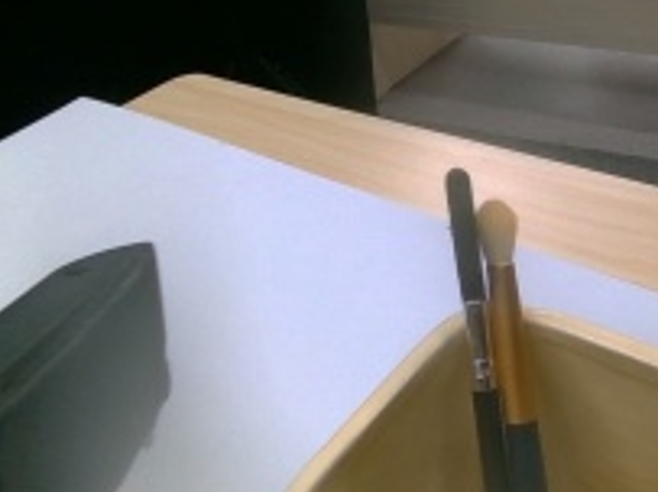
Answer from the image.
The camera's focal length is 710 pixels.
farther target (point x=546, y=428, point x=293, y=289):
Point x=293, y=289.
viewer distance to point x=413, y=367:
15 centimeters.
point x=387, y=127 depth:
51 centimeters.
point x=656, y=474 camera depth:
15 centimeters.
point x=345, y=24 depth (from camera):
137 centimeters.
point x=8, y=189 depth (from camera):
52 centimeters.
